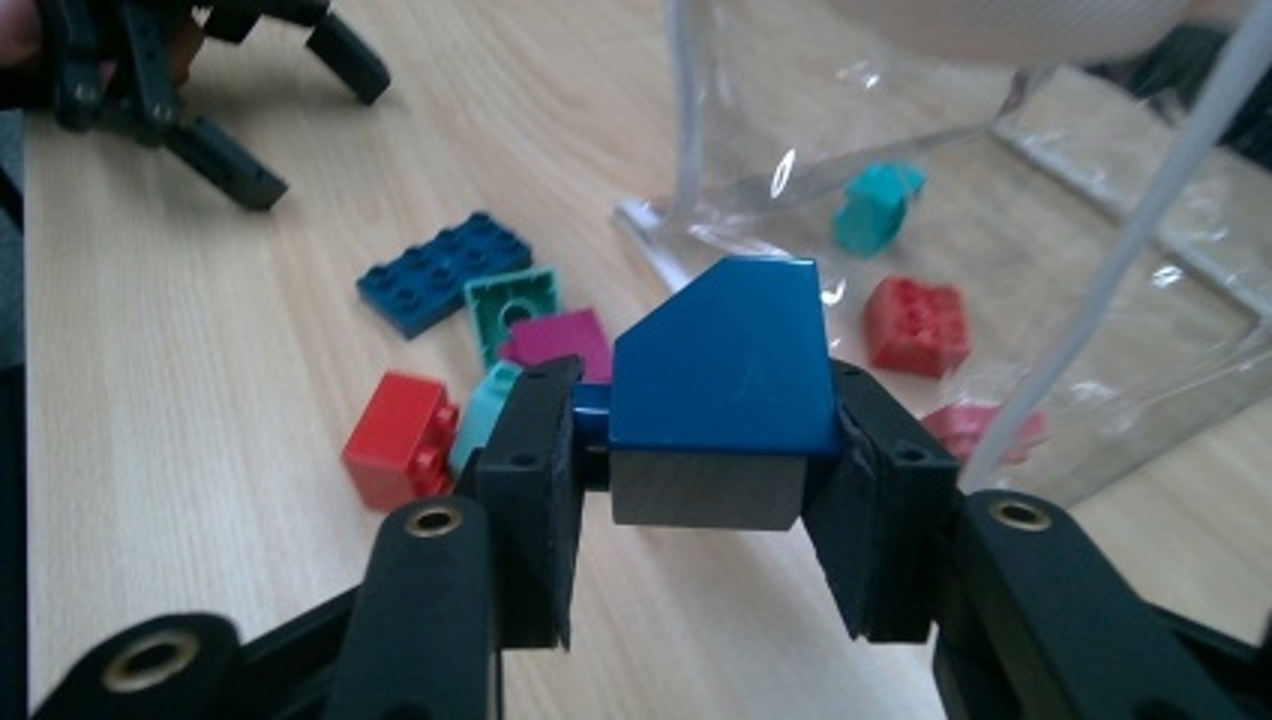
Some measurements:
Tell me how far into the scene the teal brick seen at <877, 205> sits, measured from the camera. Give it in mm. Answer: About 281 millimetres.
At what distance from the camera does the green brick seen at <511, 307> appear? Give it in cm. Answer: About 23.5 centimetres.
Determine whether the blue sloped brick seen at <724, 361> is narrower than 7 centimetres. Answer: Yes.
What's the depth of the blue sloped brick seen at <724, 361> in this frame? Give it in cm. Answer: About 9.1 centimetres.
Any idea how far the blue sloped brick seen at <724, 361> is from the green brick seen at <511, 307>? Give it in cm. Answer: About 15.6 centimetres.
